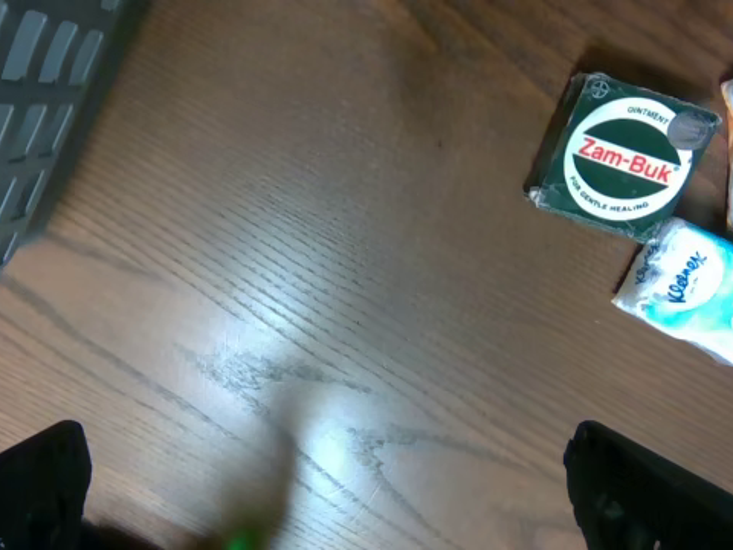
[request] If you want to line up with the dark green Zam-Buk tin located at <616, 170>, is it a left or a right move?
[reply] right
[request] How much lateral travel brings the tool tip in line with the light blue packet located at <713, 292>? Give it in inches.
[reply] 7.3 in right to line up with the light blue packet located at <713, 292>.
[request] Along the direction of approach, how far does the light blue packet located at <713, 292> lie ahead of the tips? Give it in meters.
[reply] 0.135 m forward.
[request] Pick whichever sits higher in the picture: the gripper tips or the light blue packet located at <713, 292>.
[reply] In the picture, the light blue packet located at <713, 292> appears higher than the gripper tips.
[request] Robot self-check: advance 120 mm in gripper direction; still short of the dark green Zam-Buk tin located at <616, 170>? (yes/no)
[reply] Yes
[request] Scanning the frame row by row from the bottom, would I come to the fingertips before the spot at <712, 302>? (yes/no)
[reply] Yes.
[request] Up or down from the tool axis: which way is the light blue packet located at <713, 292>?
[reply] To aim directly at the light blue packet located at <713, 292>, the end effector must shift, in its own frame, down.
